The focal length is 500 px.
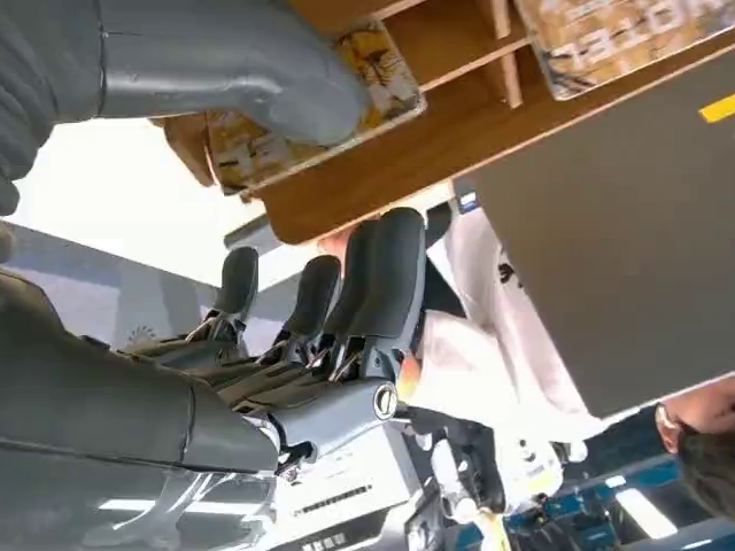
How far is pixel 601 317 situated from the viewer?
0.283m

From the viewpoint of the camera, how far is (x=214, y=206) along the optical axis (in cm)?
39.9

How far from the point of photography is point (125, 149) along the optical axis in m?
0.295

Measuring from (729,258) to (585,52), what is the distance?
0.636ft

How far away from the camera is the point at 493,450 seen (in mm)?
1939

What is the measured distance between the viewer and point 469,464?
194.6cm

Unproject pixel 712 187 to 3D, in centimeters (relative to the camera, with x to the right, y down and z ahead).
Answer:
(19.9, -5.1, 29.0)

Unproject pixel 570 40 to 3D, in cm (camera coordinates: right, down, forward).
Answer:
(5.8, -6.7, 14.3)

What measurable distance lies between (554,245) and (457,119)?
155 millimetres

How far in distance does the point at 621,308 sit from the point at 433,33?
0.647 ft

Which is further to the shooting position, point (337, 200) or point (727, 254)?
point (727, 254)

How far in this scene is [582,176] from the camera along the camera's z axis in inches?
12.54

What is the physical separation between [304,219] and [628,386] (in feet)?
0.649

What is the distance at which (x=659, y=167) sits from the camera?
30.4 centimetres

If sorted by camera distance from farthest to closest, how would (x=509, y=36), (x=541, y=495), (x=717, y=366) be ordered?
(x=541, y=495)
(x=717, y=366)
(x=509, y=36)

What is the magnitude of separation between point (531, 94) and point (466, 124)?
24mm

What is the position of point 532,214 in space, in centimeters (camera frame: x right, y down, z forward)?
(10.5, -3.9, 32.1)

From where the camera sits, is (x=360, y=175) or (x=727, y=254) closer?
(x=360, y=175)

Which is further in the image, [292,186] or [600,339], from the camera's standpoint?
[600,339]

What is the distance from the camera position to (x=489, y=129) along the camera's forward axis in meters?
0.179

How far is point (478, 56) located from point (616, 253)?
188 millimetres

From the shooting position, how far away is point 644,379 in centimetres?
26.4

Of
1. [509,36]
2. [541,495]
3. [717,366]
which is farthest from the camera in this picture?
[541,495]
